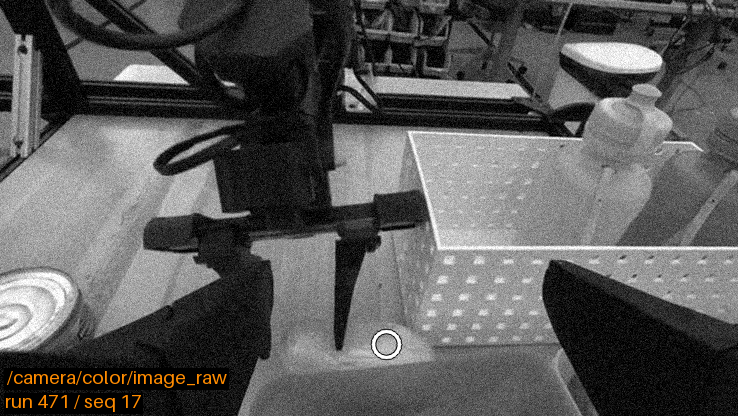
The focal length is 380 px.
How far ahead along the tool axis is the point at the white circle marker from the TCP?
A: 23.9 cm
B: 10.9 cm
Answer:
B
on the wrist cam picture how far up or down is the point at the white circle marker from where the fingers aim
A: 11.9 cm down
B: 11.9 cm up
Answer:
A
